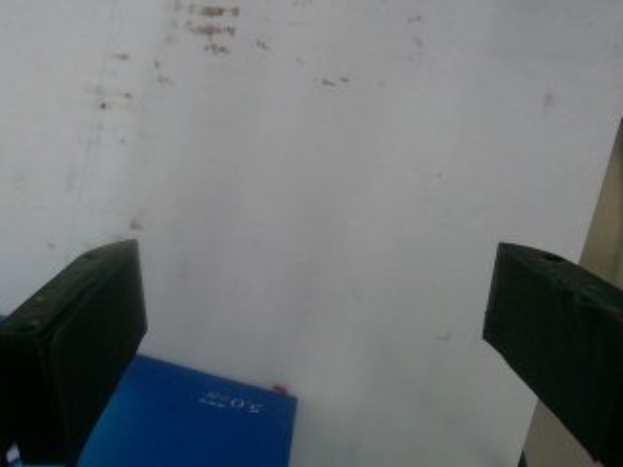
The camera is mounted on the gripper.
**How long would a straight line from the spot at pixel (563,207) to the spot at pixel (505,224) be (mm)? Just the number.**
33

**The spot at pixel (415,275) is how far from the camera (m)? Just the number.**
0.253

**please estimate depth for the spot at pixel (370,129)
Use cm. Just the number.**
24.8

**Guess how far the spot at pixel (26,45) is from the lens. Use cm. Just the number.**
24.8

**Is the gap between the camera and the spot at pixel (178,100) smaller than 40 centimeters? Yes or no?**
yes

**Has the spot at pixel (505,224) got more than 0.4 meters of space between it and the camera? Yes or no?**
no

